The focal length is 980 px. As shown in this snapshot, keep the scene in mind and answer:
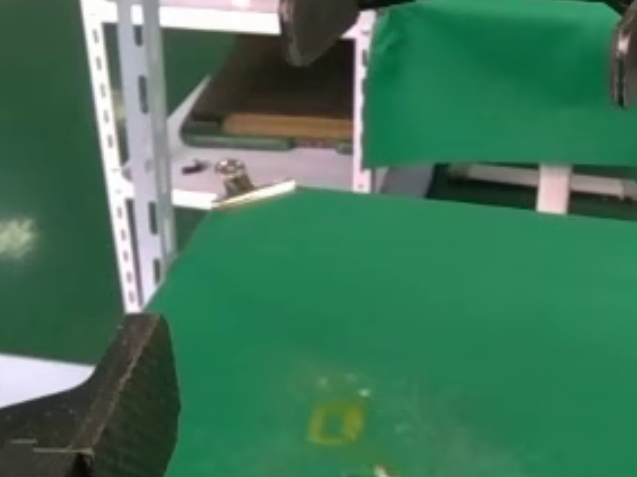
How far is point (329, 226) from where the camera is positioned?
2.190 ft

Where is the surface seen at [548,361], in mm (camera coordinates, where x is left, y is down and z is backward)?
(-133, 71, -551)

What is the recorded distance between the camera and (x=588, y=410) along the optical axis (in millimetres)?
518

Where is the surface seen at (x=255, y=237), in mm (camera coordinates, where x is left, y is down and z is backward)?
(40, 0, -657)

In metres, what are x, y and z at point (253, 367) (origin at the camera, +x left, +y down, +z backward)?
(0.035, 0.072, -0.549)

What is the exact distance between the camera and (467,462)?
489 millimetres

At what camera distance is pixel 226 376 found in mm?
544

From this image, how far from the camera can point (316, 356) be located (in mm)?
558

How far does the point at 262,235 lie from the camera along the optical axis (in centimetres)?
66.0

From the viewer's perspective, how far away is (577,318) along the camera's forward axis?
58.5 cm

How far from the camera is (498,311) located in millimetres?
591

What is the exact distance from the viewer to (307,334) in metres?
0.573
